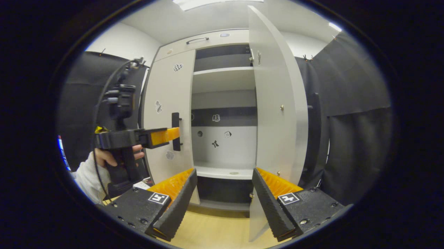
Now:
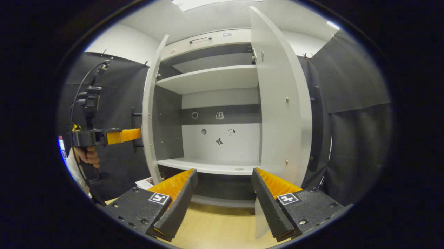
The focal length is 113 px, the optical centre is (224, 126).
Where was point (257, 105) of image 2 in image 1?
[253, 108]
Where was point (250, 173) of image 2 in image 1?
[246, 176]
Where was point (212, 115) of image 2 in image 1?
[208, 117]
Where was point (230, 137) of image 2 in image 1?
[226, 140]
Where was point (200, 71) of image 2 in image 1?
[196, 73]
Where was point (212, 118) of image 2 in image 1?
[208, 120]
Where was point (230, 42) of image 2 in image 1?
[228, 43]
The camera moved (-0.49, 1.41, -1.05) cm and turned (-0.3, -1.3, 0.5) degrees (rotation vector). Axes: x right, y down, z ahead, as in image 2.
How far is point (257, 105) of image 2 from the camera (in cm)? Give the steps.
Match in image 1: (253, 108)
Lens distortion: small
With the camera's turn undone = (253, 108) rotated by (0.3, 1.3, -0.5) degrees = (256, 107)
Shift in y = 107 - 105 = 2 px, too small to triangulate
Depth: about 58.1 cm
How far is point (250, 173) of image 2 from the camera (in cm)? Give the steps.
Match in image 1: (246, 176)
Lens distortion: too large to triangulate
Depth: about 35.4 cm
